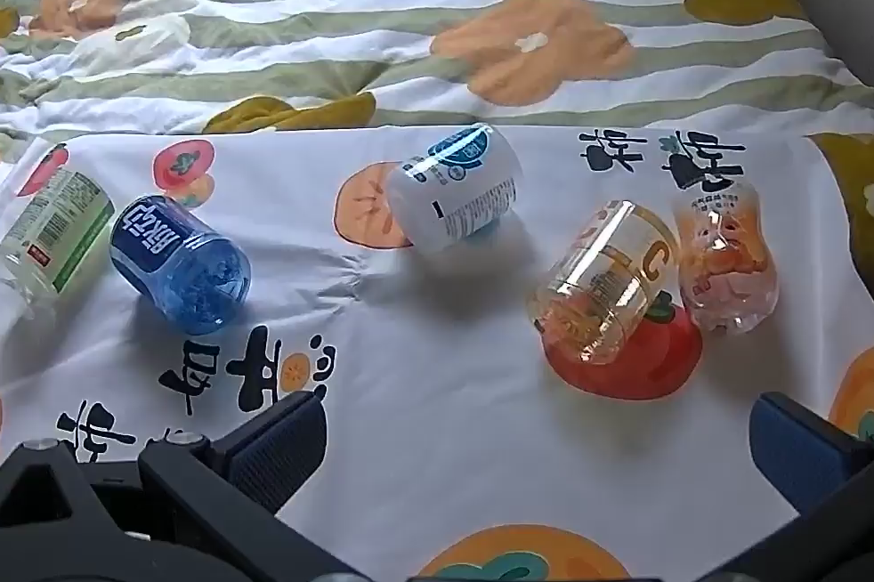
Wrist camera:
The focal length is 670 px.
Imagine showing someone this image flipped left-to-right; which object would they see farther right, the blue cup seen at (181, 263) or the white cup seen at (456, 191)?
the blue cup
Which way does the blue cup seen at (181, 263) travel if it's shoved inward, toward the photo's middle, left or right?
right
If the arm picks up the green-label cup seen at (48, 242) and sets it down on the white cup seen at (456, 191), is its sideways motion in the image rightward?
yes
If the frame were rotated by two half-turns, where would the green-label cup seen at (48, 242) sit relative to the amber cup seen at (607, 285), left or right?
left
